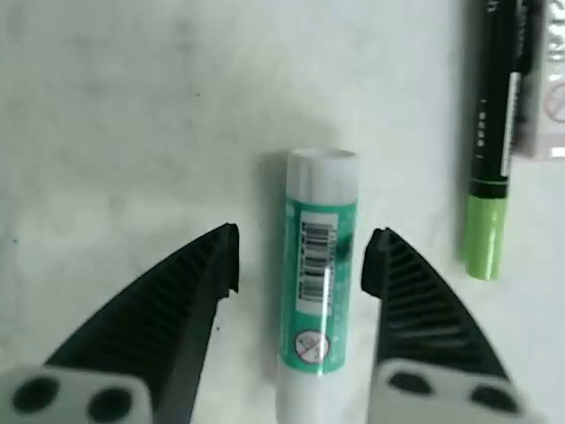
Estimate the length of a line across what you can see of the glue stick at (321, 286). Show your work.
Actual size ≈ 1.9 cm
Opposite edges: (283, 285), (349, 288)
Apparent size = sqrt((349 - 283)^2 + (288 - 285)^2) = 66 px
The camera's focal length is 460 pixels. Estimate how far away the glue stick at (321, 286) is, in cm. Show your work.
Distance from the camera = focal length * actual size / apparent size = 460 * 1.9 / 66 = 13.2 cm
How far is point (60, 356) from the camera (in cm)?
8.8
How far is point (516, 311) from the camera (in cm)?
15.3
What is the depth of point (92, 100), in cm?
13.3
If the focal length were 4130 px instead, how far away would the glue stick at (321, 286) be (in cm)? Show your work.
Distance from the camera = focal length * actual size / apparent size = 4130 * 1.9 / 66 = 118.9 cm
